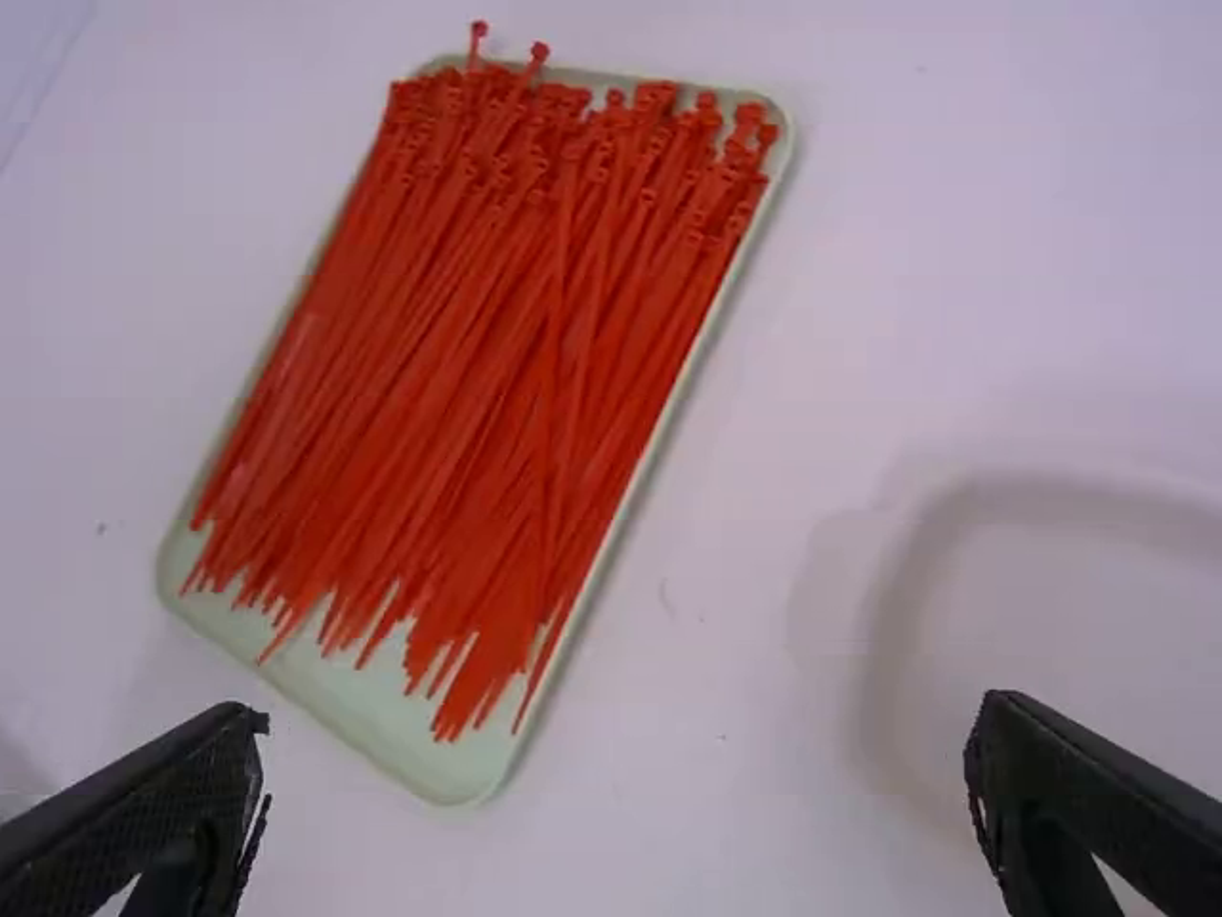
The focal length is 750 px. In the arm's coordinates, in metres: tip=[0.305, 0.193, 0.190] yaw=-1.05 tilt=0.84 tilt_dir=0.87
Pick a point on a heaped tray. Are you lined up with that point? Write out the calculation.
Heaped tray: at (436, 767)
Spot straight below the gripper: (831, 725)
Gap right in the picture ~ -0.180 m
Gap up in the picture ~ -0.018 m
Picture right, in the arm's axes = (cos(yaw), sin(yaw)) = (cos(-1.05), sin(-1.05)) = (0.498, -0.867)
Picture up, in the arm's axes = (-sin(yaw), cos(yaw)) = (0.867, 0.498)
Move = gap right * picture right + gap up * picture up = -0.180 * (0.498, -0.867) + (-0.018) * (0.867, 0.498) = (-0.105, 0.147) m
Target = tip + move = (0.305, 0.193) + (-0.105, 0.147) = (0.200, 0.340) m
Length of the move = sqrt((-0.105)**2 + 0.147**2) = 0.181 m
Lined up (within 0.02 m)? 0.181 >= 0.02, so no
